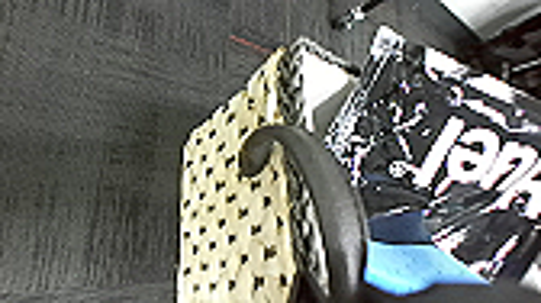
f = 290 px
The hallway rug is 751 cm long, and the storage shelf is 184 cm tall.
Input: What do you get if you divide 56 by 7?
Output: Dividing 56 by 7 gives 8.
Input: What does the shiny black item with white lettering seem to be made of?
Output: Shiny plastic
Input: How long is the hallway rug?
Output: 751 cm
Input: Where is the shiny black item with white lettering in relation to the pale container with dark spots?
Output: The shiny black item is next to the pale container, on its right.
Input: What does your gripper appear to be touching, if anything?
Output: My dark curved finger appears to be touching the pale woven basket.
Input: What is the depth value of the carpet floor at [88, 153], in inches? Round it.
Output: 20
